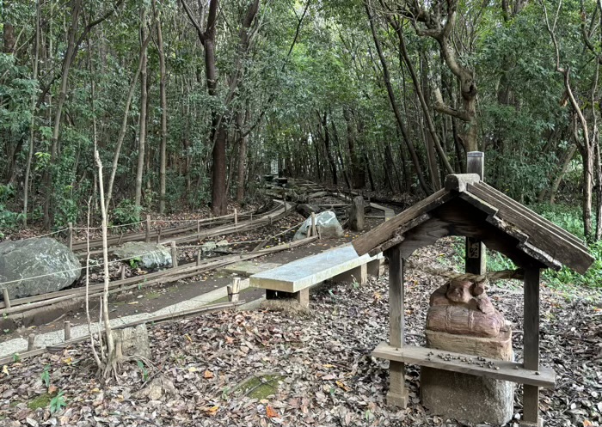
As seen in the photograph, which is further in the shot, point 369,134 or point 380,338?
point 369,134

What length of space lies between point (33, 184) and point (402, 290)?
11.9 m

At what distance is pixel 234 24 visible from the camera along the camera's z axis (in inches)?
661

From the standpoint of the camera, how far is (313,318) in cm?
554

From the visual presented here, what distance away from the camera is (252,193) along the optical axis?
2078 cm

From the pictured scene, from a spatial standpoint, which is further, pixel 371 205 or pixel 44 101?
pixel 371 205

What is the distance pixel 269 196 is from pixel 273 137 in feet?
9.88

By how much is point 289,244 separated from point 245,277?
2.52 m

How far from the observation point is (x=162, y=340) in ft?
15.8

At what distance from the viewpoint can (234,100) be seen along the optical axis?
14.0m

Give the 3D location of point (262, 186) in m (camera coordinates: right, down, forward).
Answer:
(-1.87, -1.30, 22.70)

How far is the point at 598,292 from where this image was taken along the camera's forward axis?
6.96 m

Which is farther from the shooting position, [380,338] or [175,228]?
[175,228]

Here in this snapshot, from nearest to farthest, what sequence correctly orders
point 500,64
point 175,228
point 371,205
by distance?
point 500,64 < point 175,228 < point 371,205

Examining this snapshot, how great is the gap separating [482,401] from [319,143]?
2969 centimetres

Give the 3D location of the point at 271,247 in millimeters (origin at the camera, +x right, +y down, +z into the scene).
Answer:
(-682, 791, 10672)

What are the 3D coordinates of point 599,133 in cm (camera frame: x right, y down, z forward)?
(748, -200, 1161)

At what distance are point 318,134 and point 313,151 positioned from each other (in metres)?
6.24

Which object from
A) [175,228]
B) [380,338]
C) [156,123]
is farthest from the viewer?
[156,123]

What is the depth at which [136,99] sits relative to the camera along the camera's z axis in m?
14.1

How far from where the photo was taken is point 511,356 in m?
3.61

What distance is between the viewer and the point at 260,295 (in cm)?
738

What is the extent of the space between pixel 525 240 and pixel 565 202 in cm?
1361
